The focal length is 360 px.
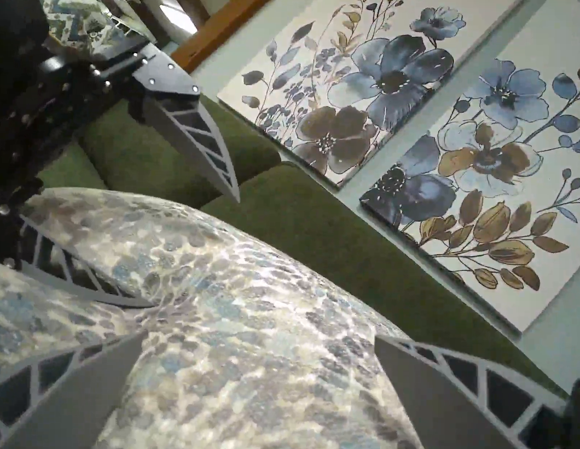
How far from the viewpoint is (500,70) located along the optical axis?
3.906 ft

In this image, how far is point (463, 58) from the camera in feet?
4.135

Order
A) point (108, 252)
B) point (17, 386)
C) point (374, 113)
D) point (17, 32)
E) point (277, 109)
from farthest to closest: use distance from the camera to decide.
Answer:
point (277, 109) > point (374, 113) > point (108, 252) > point (17, 32) > point (17, 386)

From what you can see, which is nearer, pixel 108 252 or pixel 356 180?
pixel 108 252

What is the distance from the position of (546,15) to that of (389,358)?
168.1cm

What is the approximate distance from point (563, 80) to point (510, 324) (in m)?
0.841

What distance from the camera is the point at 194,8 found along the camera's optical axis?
4565 mm

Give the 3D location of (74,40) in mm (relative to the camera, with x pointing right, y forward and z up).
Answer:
(-568, 851, 502)

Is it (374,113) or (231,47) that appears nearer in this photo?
(374,113)

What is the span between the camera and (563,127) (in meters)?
1.040

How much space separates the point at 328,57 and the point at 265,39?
43.1 cm

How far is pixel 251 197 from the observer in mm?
858

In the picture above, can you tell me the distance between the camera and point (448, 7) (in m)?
1.372

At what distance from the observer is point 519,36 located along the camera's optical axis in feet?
3.983

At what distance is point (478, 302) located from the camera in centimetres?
95.6

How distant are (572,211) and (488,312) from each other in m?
0.382

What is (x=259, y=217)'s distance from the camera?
809 mm

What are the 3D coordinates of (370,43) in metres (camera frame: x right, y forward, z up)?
(0.333, 1.434, 0.739)

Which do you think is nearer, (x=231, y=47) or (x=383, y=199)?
(x=383, y=199)

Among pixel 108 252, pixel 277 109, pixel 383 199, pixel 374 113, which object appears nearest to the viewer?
pixel 108 252

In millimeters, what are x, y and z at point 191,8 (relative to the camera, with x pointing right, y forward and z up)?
(-1298, 4548, 2951)

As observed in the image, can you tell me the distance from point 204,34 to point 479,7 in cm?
133.5

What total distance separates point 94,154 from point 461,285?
45.24 inches
